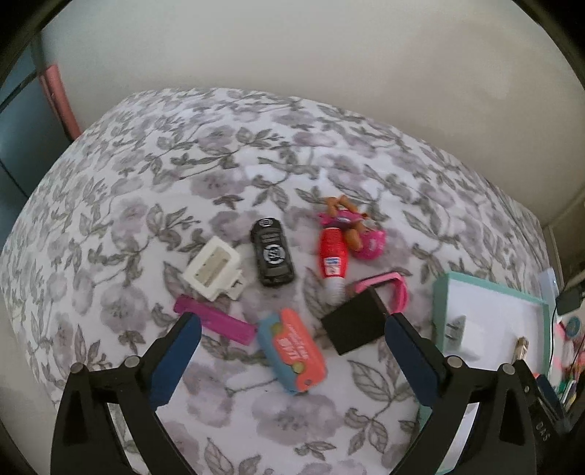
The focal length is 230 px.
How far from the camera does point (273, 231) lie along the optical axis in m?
0.210

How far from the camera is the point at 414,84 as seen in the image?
0.295m

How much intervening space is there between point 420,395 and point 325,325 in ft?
0.372

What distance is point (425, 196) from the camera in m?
0.268

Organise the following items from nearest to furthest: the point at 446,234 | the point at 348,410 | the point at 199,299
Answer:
the point at 348,410, the point at 199,299, the point at 446,234

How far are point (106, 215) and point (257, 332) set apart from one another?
26.8 cm

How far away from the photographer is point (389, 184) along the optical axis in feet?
0.899

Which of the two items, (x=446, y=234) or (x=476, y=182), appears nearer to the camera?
(x=446, y=234)

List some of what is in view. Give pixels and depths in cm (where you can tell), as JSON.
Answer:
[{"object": "orange-and-blue case", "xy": [293, 350], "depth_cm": 16.6}, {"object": "white cartridge", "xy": [214, 270], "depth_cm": 19.0}, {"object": "pink band", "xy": [387, 289]}, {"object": "magenta bar", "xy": [215, 319], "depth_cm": 18.4}, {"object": "red tube", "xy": [331, 256], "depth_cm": 20.8}, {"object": "black box", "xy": [353, 325], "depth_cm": 16.5}]

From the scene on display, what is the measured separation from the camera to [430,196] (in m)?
0.279

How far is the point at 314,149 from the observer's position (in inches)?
11.92

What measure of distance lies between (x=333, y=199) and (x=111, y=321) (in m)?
0.283

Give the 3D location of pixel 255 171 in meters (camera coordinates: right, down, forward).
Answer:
(-0.045, -0.099, 0.267)

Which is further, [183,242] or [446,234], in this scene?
[446,234]

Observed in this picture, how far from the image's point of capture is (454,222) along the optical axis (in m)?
0.256

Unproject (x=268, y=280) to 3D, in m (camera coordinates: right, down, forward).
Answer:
(-0.021, 0.026, 0.198)

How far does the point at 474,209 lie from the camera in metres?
0.280

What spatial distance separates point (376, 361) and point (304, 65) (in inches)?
20.38
